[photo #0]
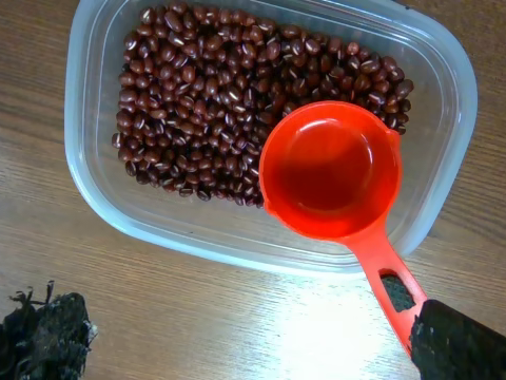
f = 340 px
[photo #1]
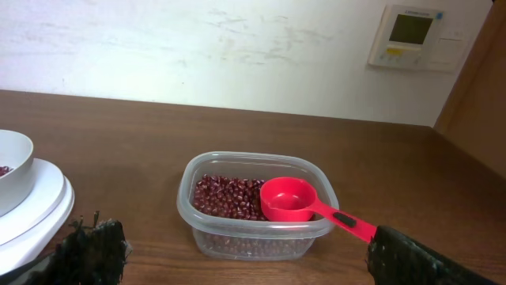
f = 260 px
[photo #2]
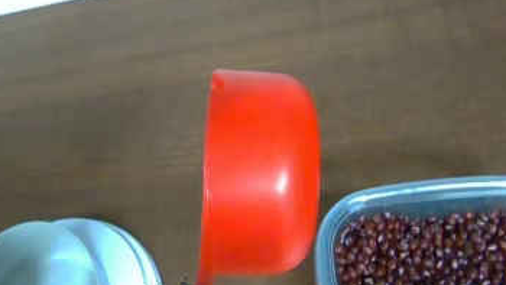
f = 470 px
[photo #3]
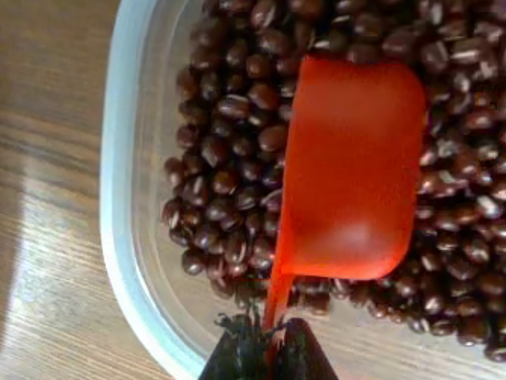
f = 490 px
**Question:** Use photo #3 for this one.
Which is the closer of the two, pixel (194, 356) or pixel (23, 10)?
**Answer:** Pixel (194, 356).

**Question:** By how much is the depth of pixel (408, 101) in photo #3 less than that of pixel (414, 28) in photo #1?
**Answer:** 449 mm.

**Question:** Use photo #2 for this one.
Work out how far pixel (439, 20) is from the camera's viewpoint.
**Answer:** ~463 mm.

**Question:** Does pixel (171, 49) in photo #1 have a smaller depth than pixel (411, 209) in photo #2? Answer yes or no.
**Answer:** No.

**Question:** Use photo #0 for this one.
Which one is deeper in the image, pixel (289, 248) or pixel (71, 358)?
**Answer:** Pixel (289, 248).

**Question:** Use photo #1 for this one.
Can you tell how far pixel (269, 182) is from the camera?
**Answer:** ~287 mm.

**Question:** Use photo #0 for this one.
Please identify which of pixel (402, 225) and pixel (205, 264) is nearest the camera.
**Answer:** Pixel (402, 225).

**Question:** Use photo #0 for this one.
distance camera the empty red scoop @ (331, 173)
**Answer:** ~157 mm.

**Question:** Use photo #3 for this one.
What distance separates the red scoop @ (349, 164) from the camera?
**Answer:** ~98 mm.

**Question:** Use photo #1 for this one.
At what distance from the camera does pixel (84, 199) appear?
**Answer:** ~320 mm.

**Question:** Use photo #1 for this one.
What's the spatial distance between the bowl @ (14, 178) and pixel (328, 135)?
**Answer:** ~514 mm.

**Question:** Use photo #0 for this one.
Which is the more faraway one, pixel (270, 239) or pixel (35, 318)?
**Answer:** Pixel (270, 239).

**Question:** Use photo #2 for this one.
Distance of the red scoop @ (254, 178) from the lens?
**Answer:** ~94 mm.

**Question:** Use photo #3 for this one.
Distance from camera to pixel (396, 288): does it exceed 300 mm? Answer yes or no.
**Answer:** No.

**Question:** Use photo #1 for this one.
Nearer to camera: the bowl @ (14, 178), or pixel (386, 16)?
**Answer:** The bowl @ (14, 178).

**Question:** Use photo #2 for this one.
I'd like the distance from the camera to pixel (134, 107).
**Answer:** ~476 mm.

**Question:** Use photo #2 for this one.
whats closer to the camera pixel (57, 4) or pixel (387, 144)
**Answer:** Pixel (387, 144).

